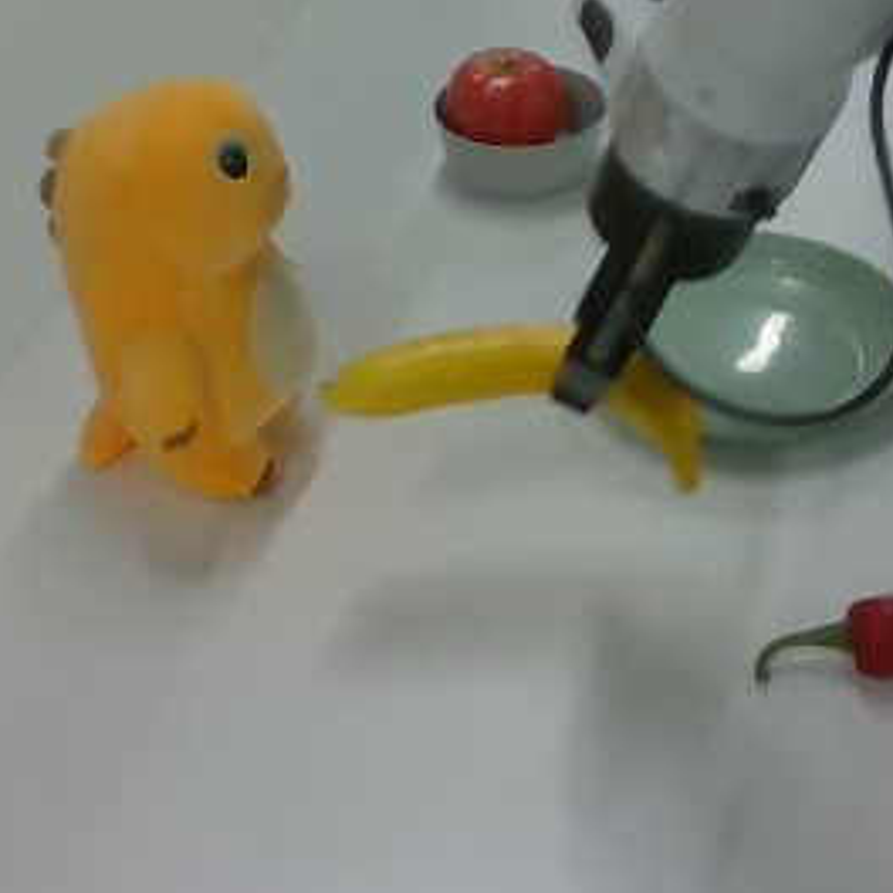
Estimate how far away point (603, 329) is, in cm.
92.0
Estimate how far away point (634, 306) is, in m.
0.920
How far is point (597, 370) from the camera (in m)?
0.926
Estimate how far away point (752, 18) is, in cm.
77.7
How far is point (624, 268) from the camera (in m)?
0.910
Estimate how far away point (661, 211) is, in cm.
88.3
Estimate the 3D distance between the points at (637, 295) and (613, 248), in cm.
2.6
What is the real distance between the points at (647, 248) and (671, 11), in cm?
11.5
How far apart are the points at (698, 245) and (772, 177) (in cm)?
5.4
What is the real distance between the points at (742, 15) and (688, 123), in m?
0.061
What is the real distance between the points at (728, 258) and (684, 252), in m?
0.026
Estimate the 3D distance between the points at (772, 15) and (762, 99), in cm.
4.6
